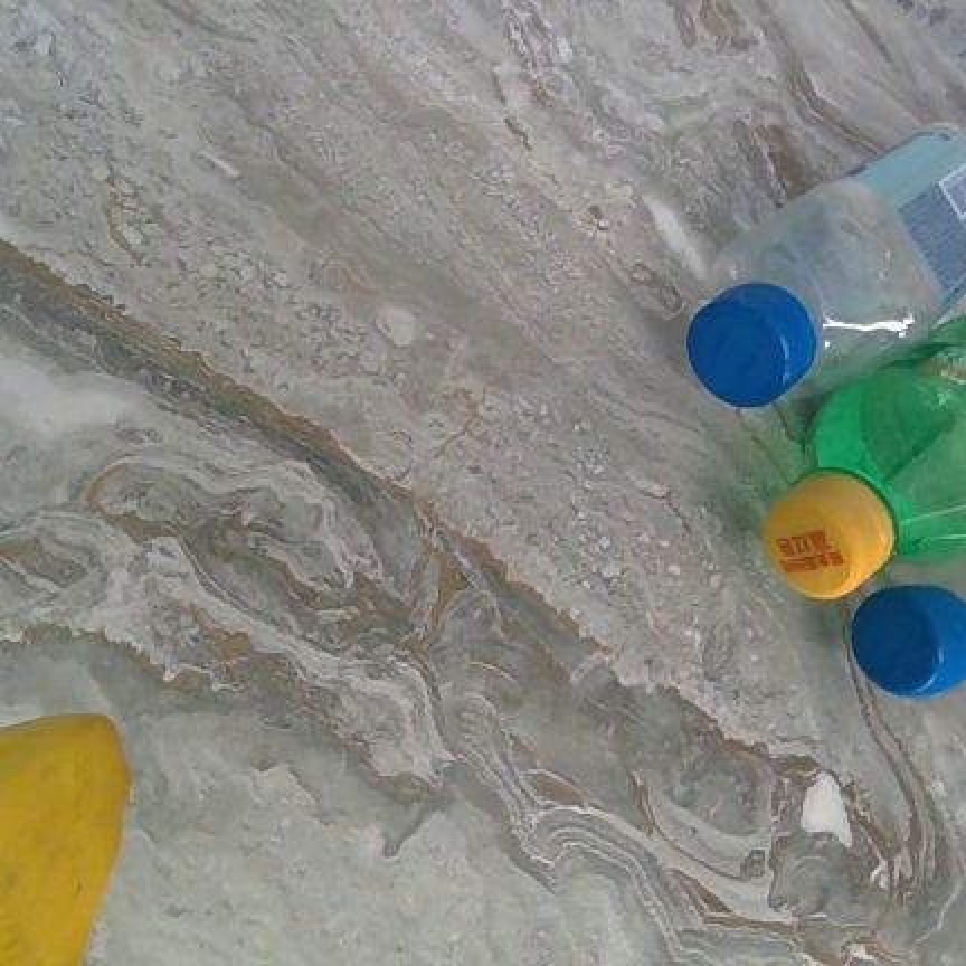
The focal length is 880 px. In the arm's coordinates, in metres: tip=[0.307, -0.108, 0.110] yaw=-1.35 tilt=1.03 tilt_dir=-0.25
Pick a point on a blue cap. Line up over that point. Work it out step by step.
Blue cap: at (917, 640)
Spot straight below the gripper: (254, 785)
Error right in the image ~ 0.162 m
Error up in the image ~ 0.038 m
Image right, in the arm's axes = (cos(yaw), sin(yaw)) = (cos(-1.35), sin(-1.35)) = (0.219, -0.976)
Image up, in the arm's axes = (-sin(yaw), cos(yaw)) = (0.976, 0.219)
Move = error right * image right + error up * image up = 0.162 * (0.219, -0.976) + 0.038 * (0.976, 0.219) = (0.073, -0.150) m
Goal = tip + move = (0.307, -0.108) + (0.073, -0.150) = (0.380, -0.258) m
Distance to move = sqrt(0.073**2 + (-0.150)**2) = 0.167 m
Lined up to begin with (within 0.02 m)? 0.167 >= 0.02, so no
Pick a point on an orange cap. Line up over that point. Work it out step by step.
Orange cap: at (830, 535)
Spot straight below the gripper: (254, 785)
Error right in the image ~ 0.123 m
Error up in the image ~ 0.060 m
Image right, in the arm's axes = (cos(yaw), sin(yaw)) = (cos(-1.35), sin(-1.35)) = (0.219, -0.976)
Image up, in the arm's axes = (-sin(yaw), cos(yaw)) = (0.976, 0.219)
Move = error right * image right + error up * image up = 0.123 * (0.219, -0.976) + 0.060 * (0.976, 0.219) = (0.085, -0.107) m
Goal = tip + move = (0.307, -0.108) + (0.085, -0.107) = (0.392, -0.215) m
Distance to move = sqrt(0.085**2 + (-0.107)**2) = 0.137 m
Lined up to begin with (within 0.02 m)? 0.137 >= 0.02, so no
